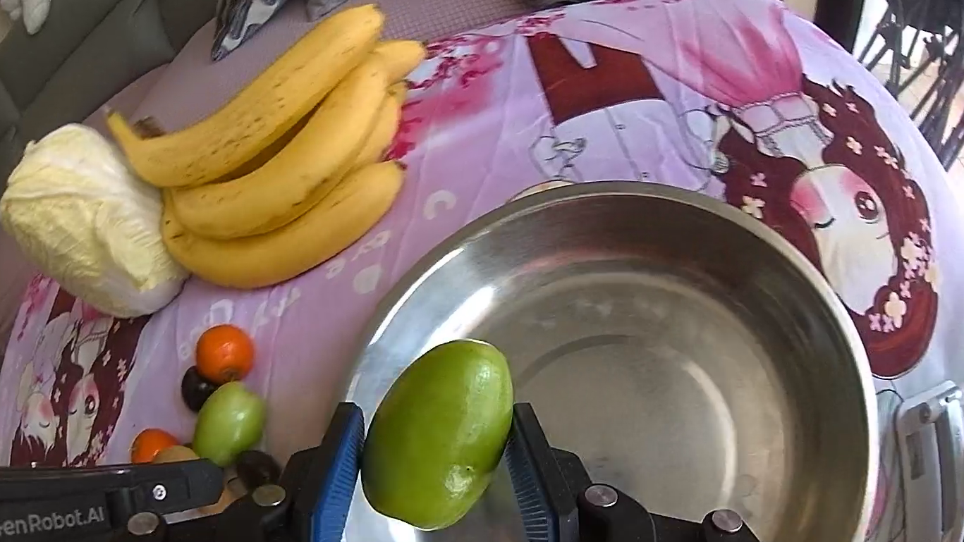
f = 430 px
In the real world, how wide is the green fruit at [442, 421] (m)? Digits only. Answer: 0.034
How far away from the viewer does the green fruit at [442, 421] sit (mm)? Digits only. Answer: 101
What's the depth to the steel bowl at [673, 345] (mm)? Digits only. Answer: 173
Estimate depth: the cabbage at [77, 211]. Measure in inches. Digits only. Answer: 7.6
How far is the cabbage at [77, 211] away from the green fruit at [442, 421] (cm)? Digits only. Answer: 24.7
